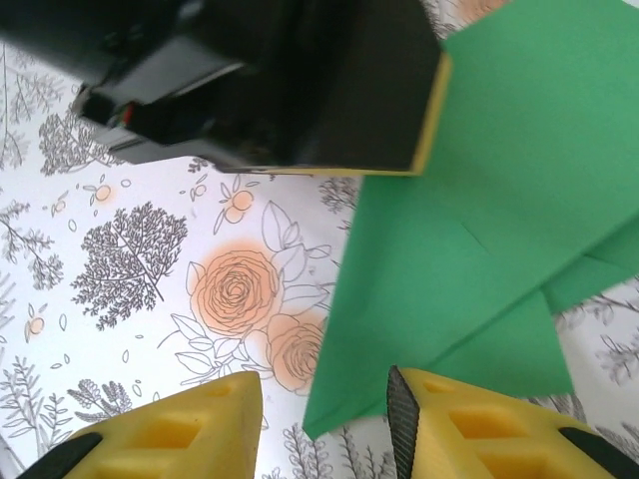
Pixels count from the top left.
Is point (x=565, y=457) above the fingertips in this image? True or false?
False.
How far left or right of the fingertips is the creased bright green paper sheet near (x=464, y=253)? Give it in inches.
Estimate: 1.9 in to the right.
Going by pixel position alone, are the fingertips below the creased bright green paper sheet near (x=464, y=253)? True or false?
True.
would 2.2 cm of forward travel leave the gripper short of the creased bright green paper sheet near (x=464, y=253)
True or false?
true
